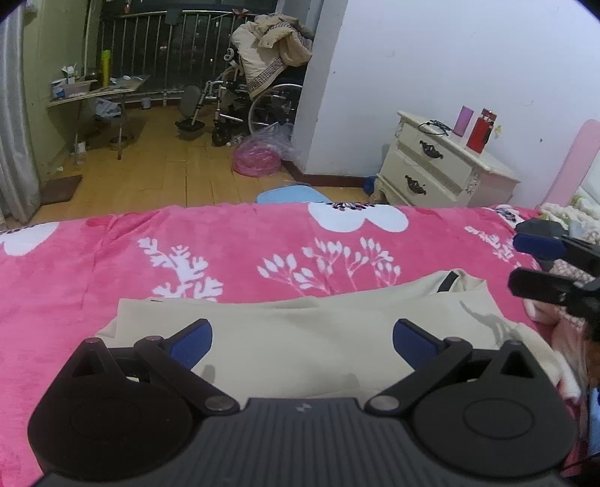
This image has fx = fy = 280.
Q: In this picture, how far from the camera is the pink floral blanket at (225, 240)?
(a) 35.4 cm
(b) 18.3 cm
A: a
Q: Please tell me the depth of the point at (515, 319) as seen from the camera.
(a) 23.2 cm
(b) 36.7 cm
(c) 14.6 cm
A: b
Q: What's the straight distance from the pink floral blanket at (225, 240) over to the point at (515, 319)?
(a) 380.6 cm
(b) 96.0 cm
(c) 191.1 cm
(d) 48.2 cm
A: d
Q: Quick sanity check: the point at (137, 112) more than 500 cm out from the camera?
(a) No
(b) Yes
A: a
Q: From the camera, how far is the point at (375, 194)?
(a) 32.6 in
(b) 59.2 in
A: b
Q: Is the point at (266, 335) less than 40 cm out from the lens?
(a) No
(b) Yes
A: b
